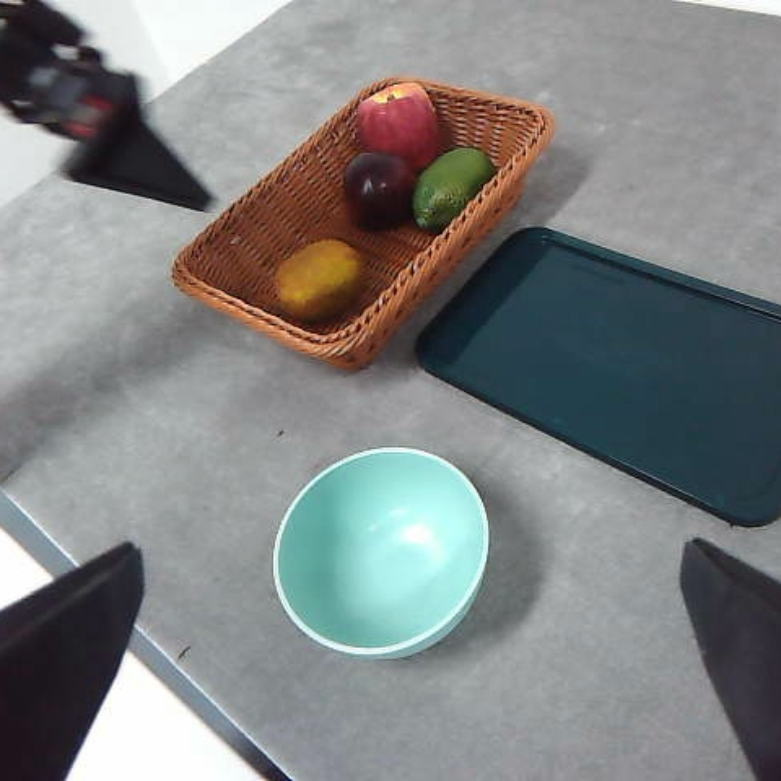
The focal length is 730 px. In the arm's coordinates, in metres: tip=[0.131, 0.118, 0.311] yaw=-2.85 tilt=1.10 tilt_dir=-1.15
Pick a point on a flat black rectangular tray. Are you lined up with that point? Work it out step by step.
Flat black rectangular tray: pixel (643, 371)
Spot straight below the gripper: below the picture
Gap right in the picture ≈ 0.090 m
Gap up in the picture ≈ 0.273 m
Picture right, in the arm's axes = (cos(yaw), sin(yaw)) = (cos(-2.85), sin(-2.85)) = (-0.958, -0.287)
Picture up, in the arm's axes = (-sin(yaw), cos(yaw)) = (0.287, -0.958)
Move = gap right × picture right + gap up × picture up = 0.090 × (-0.958, -0.287) + 0.273 × (0.287, -0.958) = (-0.008, -0.287) m
Goal = tip + move = (0.131, 0.118) + (-0.008, -0.287) = (0.123, -0.169) m
Length of the move = √((-0.008)² + (-0.287)²) = 0.287 m
Lined up (within 0.02 m)? 0.287 ≥ 0.02, so no
